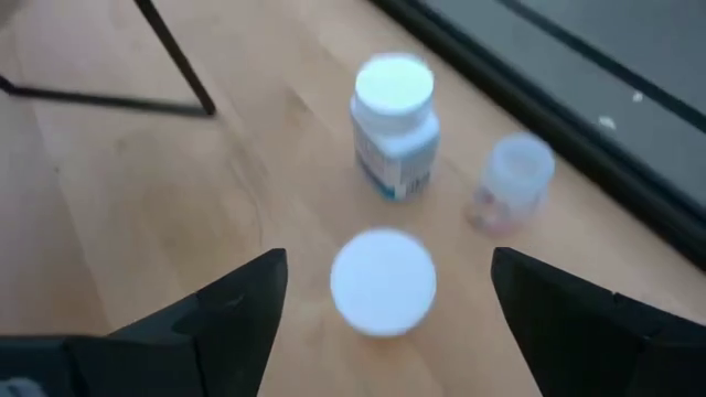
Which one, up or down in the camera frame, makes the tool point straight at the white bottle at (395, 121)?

To line up on the white bottle at (395, 121), the camera view shows the gripper should go up.

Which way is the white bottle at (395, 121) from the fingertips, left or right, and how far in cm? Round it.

The sideways correction needed to align the end effector with the white bottle at (395, 121) is 1 cm to the right.

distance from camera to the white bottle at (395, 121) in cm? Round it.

The camera depth at the white bottle at (395, 121) is 17 cm.

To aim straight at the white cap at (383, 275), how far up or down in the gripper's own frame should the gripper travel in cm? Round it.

Relative to where the jaws point in the wrist view, the white cap at (383, 275) is 3 cm down.

